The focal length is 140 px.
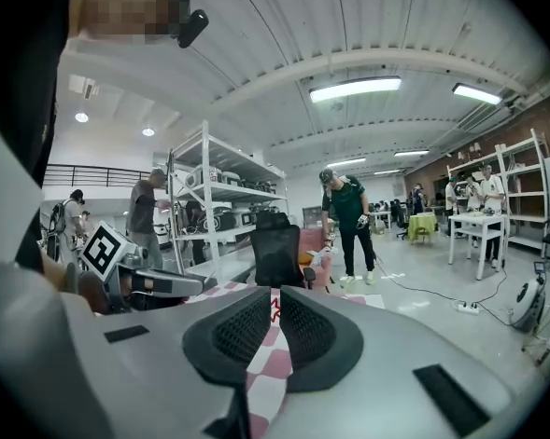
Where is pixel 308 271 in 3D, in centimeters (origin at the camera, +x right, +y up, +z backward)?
(27.2, -42.4, -108.8)

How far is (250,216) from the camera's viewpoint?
6.337ft

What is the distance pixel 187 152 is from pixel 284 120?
211.2cm

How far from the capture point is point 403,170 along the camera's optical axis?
4504 mm

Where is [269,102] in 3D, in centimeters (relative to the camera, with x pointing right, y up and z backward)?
(-9.6, 193.2, -193.8)

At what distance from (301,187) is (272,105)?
3.837 m

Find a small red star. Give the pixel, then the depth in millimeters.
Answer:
(275,308), 507 millimeters

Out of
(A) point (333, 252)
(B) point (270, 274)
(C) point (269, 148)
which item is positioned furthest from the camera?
(C) point (269, 148)

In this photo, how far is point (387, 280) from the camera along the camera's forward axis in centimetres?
167.2

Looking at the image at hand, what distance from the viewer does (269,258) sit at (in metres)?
1.397

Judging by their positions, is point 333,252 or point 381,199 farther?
point 381,199

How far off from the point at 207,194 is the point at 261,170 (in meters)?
1.270

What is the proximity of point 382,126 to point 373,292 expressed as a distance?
3.454m

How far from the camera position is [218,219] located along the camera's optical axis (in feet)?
4.351

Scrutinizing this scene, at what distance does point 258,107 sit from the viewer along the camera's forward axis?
2.028m

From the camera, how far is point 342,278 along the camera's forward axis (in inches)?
80.26

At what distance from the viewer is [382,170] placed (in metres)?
4.777

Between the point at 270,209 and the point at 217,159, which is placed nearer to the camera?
the point at 217,159
